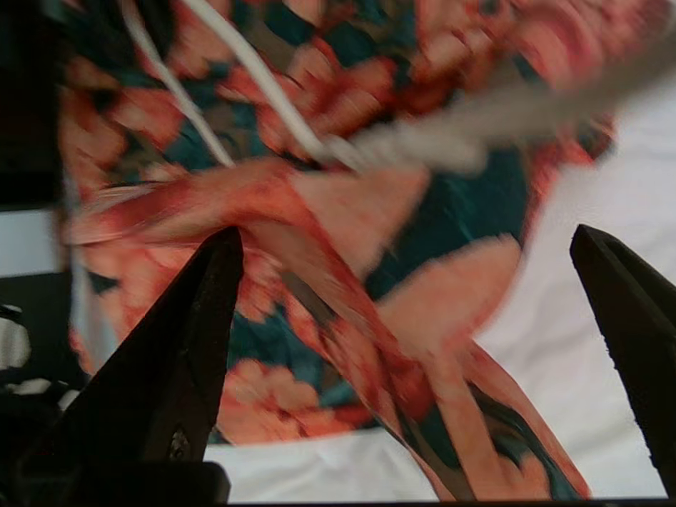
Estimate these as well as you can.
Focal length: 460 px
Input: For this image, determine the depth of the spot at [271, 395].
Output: Roughly 42.3 centimeters
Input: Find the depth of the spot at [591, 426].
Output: Roughly 43.4 centimeters
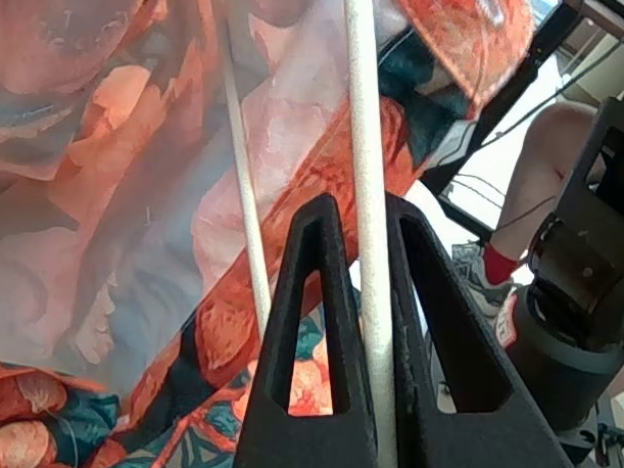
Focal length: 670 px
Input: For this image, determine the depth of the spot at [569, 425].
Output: Roughly 43.8 centimeters
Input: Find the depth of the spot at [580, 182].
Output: Roughly 36.2 centimeters
